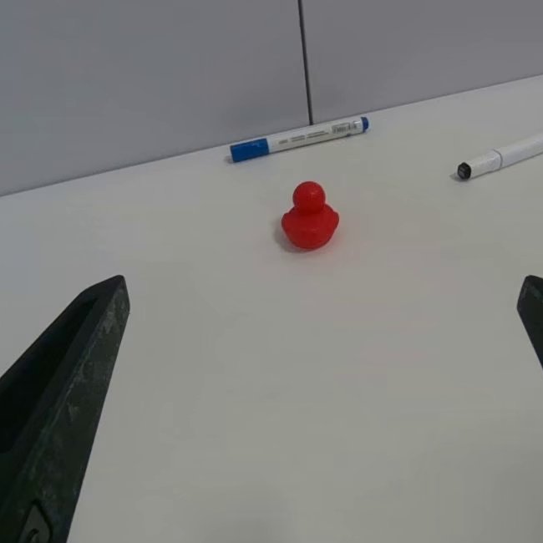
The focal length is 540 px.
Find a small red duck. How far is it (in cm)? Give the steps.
Pixel: (311, 220)
Edge pixels: (293, 193), (323, 244)
Apparent span = √((323 - 293)² + (244 - 193)²) = 59 px
True span ≈ 4.7 cm
Distance from the camera = focal length · true span / apparent span = 540 · 4.7 / 59 = 43.0 cm
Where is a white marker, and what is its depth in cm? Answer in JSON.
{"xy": [500, 157], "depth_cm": 46.9}
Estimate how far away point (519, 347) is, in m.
0.337
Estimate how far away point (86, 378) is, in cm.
9.5
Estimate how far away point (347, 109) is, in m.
0.595
